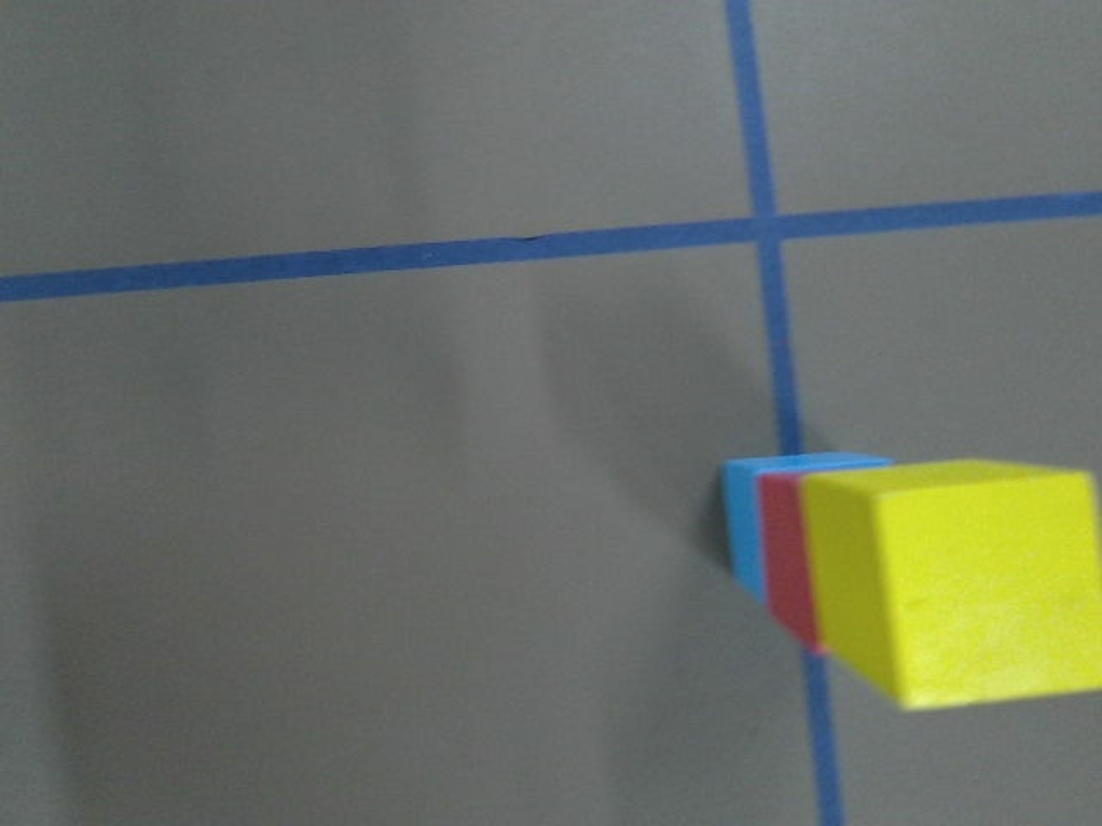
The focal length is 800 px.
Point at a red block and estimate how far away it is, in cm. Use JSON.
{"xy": [782, 515], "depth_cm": 24.9}
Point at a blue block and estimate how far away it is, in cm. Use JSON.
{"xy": [741, 472], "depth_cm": 29.5}
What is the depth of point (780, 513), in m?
0.251
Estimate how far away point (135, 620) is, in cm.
32.1
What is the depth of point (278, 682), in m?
0.322
